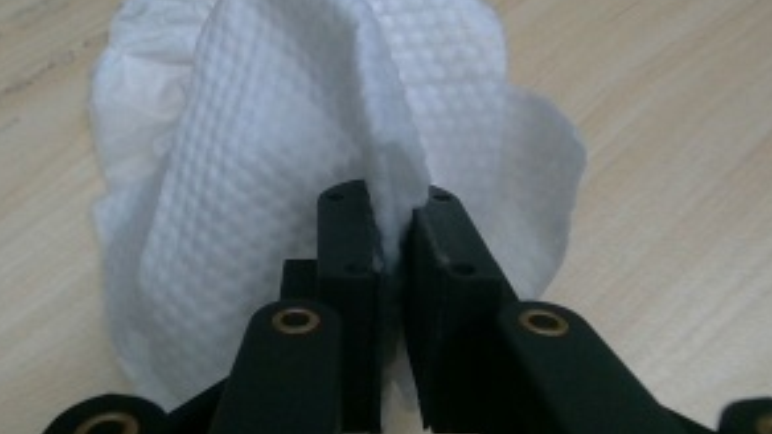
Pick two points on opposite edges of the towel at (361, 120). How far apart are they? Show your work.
Actual span ~ 11.1 cm
Edge pixels: (98, 200), (505, 77)
Span in the image = sqrt((505 - 98)**2 + (200 - 77)**2) = 425 px
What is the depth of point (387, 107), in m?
0.102
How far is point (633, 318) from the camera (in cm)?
14.5
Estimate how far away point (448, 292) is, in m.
0.077
